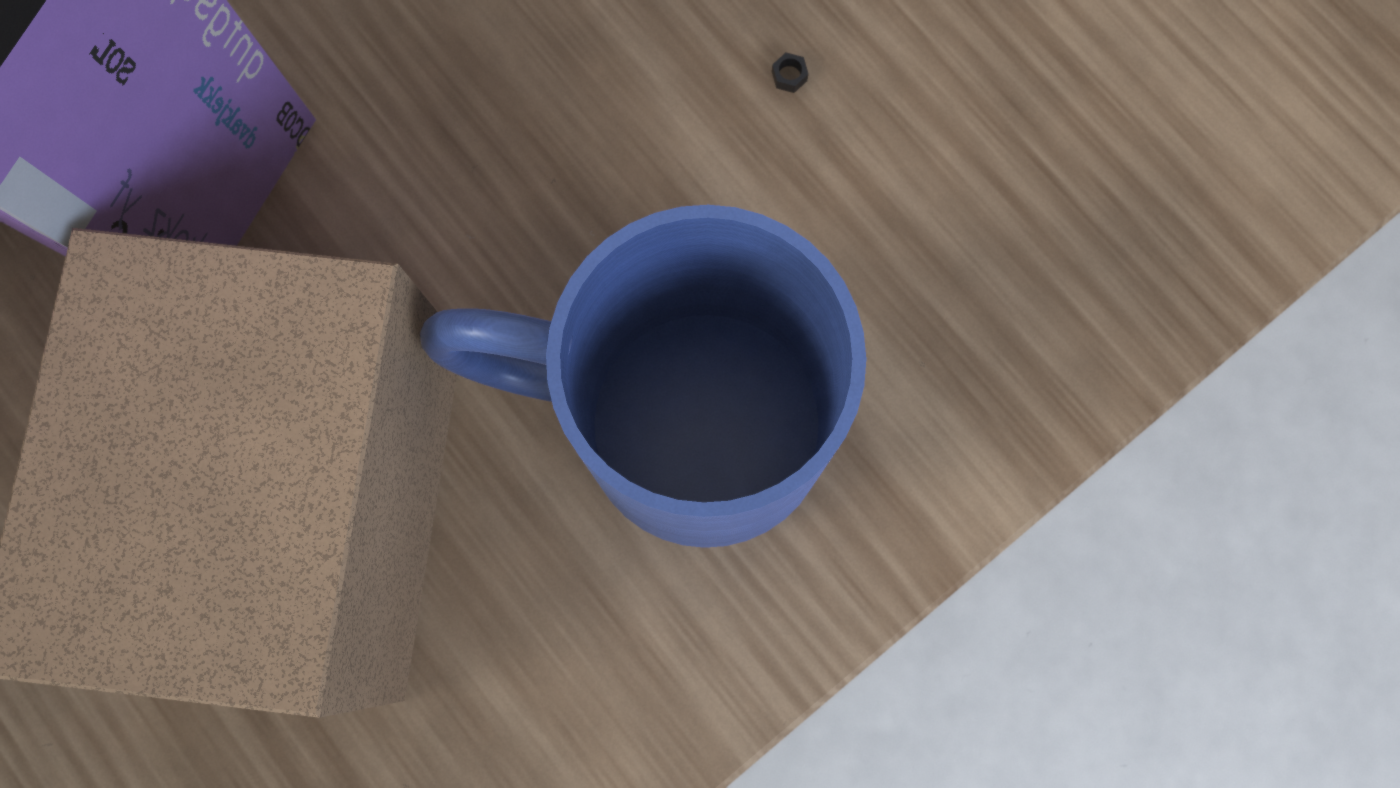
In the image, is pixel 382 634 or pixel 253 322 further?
pixel 382 634

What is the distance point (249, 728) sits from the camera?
1.074 ft

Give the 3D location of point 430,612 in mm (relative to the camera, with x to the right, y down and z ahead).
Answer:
(-74, 60, 333)

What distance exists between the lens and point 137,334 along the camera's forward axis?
27.2cm

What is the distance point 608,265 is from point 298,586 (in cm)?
9.6

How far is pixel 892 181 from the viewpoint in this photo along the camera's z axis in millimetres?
357

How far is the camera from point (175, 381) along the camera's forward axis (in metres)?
0.270

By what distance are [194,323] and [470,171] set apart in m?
0.110

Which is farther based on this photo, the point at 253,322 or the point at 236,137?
the point at 236,137

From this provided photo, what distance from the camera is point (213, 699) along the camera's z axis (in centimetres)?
25.6

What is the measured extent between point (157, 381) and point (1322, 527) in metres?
0.984

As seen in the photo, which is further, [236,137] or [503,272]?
[503,272]

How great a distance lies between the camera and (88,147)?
273 mm

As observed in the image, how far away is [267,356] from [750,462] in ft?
0.432

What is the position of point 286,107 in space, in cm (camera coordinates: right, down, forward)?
(-11.7, -8.1, 34.3)

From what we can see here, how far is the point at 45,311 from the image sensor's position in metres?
0.351

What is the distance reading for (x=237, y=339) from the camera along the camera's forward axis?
27.1 cm
